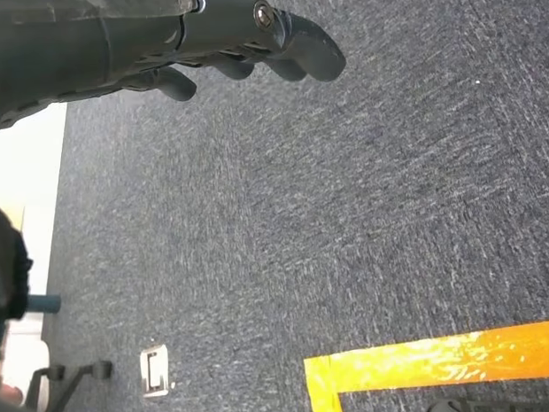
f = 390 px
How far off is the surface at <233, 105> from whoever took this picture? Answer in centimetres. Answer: I'd estimate 85.4 cm.
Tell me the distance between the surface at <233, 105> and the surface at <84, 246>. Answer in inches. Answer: 31.1 in or so.
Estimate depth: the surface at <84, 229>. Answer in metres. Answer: Close to 1.303 m.
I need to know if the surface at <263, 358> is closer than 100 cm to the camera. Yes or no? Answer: yes
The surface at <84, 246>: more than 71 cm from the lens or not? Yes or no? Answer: yes
